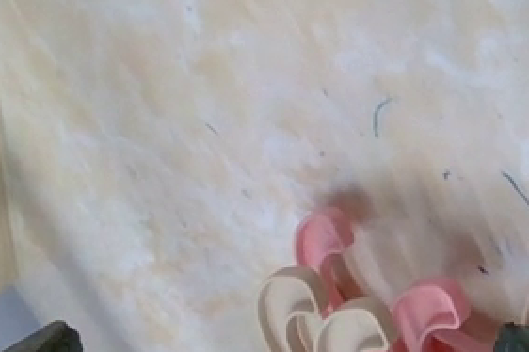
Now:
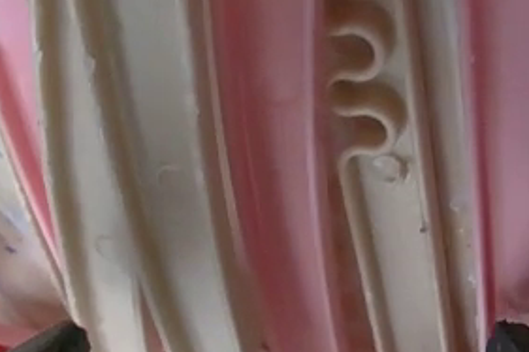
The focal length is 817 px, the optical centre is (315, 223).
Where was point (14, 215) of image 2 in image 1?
[508, 248]
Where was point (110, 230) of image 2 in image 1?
out of view
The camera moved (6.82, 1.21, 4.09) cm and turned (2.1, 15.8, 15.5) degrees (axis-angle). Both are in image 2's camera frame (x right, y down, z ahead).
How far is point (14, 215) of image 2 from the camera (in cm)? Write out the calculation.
In image 1: (508, 248)
Lens distortion: small
Corrected for the turn = (508, 248) rotated by (-2.1, -15.8, -15.5) degrees = (286, 256)
Disparity in x = 286 - 14 = 272 px
Pixels from centre = 286 - 315 = -29 px
Depth = (focal length * move right - pixels from centre * move ahead) / disparity = (817 * 6.82 - (-29) * 4.09) / 272 = (5571.94 - (-118.61)) / 272 = 5690.55 / 272 = 20.9 cm
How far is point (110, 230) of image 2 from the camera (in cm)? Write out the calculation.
In image 1: out of view, so can't triangulate
Estimated depth ≈ 14.1 cm
